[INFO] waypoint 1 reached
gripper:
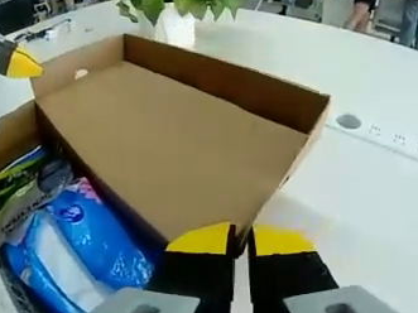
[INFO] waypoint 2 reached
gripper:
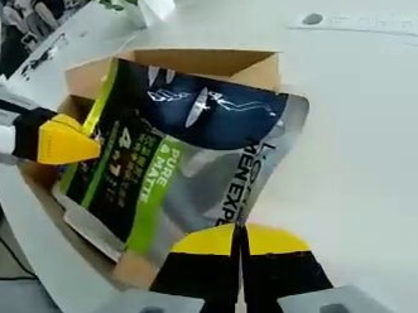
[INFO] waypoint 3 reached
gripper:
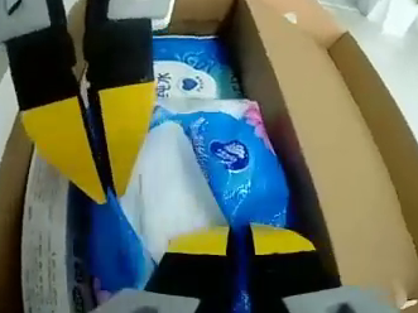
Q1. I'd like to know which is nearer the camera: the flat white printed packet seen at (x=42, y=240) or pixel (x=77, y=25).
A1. The flat white printed packet seen at (x=42, y=240)

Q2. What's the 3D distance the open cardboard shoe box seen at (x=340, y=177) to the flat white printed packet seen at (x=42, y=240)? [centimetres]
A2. 16.5 cm

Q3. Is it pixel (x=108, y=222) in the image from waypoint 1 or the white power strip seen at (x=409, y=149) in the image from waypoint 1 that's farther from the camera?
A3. The white power strip seen at (x=409, y=149) in the image from waypoint 1

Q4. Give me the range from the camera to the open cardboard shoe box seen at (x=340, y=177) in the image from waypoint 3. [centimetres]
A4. 14.1 cm

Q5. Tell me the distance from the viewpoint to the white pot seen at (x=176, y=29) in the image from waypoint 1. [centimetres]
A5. 57.3 cm

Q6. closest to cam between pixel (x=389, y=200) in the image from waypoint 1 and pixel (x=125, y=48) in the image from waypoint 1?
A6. Pixel (x=389, y=200) in the image from waypoint 1

